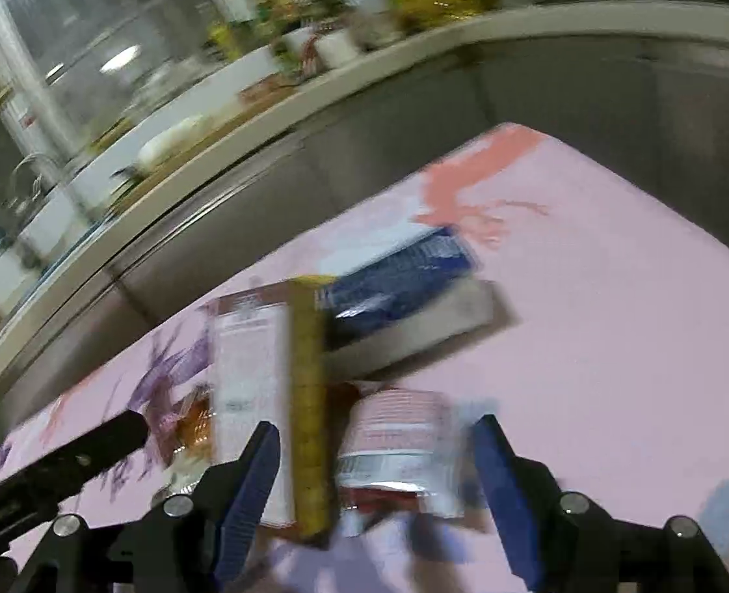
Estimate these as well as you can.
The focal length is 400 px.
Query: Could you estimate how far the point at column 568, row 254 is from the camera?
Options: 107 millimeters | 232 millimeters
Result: 232 millimeters
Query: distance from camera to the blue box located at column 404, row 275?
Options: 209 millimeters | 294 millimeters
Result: 209 millimeters
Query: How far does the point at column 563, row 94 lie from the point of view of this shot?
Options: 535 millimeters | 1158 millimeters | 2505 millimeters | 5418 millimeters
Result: 535 millimeters
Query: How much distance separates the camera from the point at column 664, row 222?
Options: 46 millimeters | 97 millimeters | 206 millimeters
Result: 206 millimeters
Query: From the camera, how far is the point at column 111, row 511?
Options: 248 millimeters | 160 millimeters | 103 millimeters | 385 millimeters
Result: 248 millimeters
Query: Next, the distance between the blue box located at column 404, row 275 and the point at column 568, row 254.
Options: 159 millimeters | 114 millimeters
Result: 114 millimeters
